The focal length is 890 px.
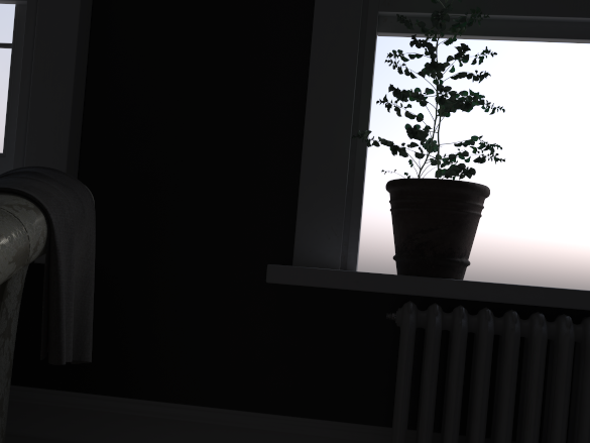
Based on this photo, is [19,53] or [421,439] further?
[19,53]

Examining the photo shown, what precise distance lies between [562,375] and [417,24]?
1.33 m

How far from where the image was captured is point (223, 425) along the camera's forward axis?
138 inches

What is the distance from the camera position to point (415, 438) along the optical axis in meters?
3.42

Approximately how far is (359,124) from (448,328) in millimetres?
842

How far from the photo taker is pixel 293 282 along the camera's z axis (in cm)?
323

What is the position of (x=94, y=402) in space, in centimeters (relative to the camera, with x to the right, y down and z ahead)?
(-82, 74, 356)

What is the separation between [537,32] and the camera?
3.45 meters

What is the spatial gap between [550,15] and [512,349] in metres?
1.25

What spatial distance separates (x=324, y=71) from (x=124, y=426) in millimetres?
1607

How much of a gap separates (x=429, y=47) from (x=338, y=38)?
0.39 m

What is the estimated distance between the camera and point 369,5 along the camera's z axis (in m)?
3.47

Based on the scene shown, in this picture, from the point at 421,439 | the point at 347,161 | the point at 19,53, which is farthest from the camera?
the point at 19,53

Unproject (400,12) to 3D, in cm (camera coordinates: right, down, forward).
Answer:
(39, -78, 346)

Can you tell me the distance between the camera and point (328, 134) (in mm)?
3421

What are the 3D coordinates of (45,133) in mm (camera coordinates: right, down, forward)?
(-995, -351, 3539)

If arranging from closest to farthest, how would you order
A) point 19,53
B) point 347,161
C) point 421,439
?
point 421,439
point 347,161
point 19,53

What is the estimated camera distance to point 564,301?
10.3 feet

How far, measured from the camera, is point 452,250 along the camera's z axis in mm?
3199

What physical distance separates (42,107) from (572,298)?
6.97ft

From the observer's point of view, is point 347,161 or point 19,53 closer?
point 347,161

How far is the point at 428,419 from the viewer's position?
3058 millimetres

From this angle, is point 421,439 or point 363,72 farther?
point 363,72
